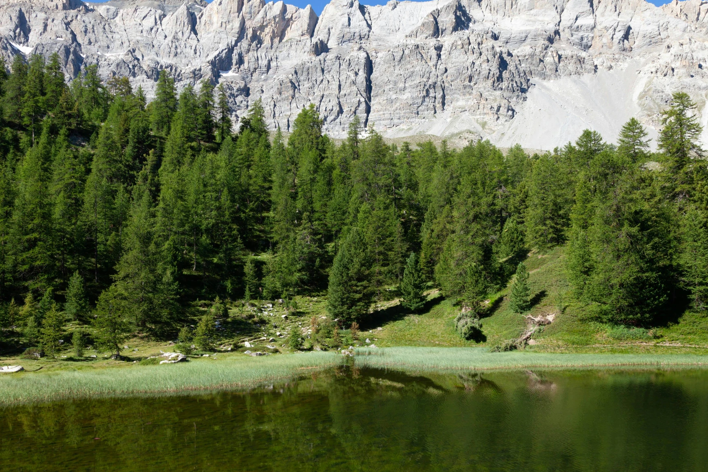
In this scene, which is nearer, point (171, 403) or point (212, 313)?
point (171, 403)

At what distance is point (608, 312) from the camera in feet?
162

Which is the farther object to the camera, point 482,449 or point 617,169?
point 617,169

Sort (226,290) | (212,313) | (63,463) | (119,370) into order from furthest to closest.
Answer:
(226,290) > (212,313) > (119,370) > (63,463)

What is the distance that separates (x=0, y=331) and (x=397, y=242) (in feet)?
160

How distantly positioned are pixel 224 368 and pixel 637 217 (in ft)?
153

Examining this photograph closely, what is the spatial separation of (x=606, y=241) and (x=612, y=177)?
11.8 meters

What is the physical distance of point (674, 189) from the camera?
61441 mm

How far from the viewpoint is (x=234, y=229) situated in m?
75.0

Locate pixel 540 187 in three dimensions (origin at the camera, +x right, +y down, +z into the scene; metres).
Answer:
(27.84, -7.04, 68.63)

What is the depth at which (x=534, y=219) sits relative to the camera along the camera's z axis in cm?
6690

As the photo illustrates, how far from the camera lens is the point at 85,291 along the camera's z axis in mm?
56751

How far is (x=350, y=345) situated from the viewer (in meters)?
53.3

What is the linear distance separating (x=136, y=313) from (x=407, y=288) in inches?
1319

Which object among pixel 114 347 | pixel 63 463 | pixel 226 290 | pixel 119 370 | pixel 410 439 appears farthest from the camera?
pixel 226 290

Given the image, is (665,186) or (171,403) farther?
(665,186)

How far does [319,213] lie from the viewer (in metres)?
80.0

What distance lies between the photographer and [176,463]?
675 inches

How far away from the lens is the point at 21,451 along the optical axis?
18.3 metres

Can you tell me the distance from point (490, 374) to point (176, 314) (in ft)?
119

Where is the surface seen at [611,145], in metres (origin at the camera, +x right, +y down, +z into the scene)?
(42.88, -14.85, 77.31)

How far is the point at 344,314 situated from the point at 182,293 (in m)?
23.9

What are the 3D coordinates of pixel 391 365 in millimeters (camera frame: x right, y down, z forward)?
(3590, 12603, 43332)
